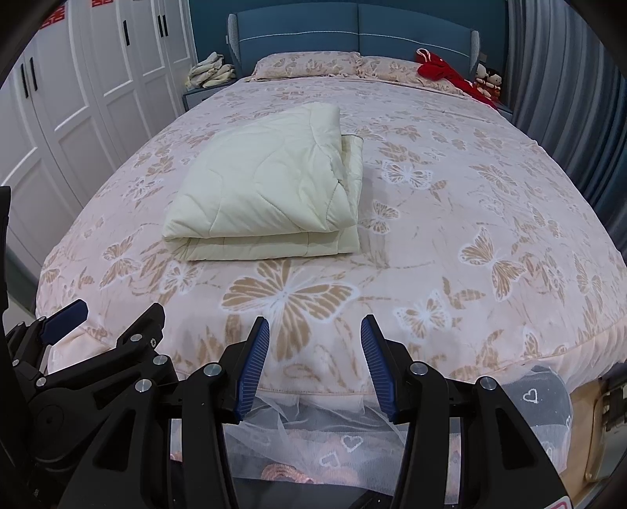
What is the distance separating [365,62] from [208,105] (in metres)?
1.004

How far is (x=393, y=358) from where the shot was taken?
0.089m

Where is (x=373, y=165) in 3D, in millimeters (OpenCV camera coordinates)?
(123, -207, 475)

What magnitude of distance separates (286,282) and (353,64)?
5.084 ft

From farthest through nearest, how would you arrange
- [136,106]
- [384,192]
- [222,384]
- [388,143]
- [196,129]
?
[136,106] > [196,129] > [388,143] > [384,192] > [222,384]

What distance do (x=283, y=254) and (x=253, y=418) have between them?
20.3cm

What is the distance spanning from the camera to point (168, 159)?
1.833 ft

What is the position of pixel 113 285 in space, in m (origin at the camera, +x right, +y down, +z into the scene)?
(-0.333, 0.037, 0.297)

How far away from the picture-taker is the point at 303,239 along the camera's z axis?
0.302 m

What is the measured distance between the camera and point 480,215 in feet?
1.232

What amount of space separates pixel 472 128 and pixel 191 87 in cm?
210.6

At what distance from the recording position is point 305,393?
0.230 metres

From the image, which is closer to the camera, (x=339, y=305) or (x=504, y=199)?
(x=339, y=305)

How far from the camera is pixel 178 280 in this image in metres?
0.307

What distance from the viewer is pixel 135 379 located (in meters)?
0.074

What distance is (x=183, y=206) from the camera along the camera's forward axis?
0.866 ft

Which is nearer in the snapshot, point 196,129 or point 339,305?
point 339,305
